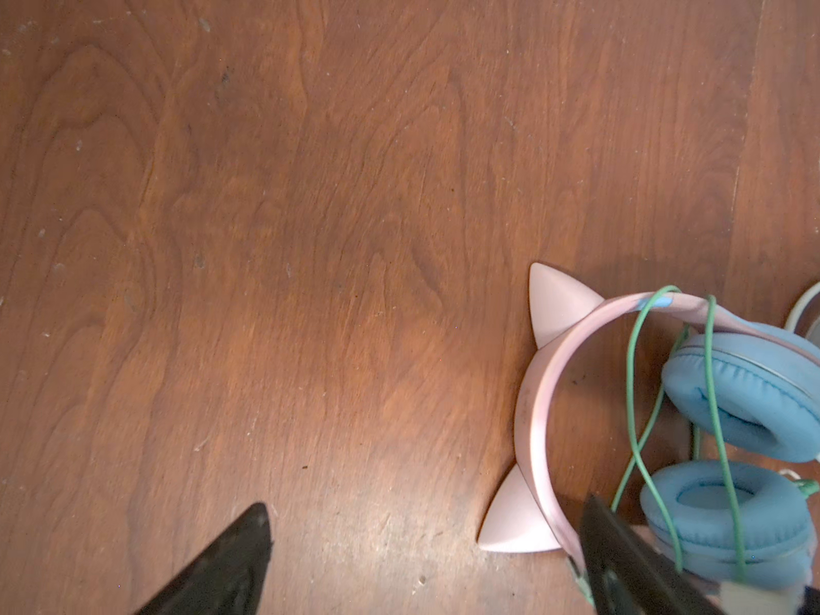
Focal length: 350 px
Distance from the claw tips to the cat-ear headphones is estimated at 206 millimeters.
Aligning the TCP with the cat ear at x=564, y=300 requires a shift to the right.
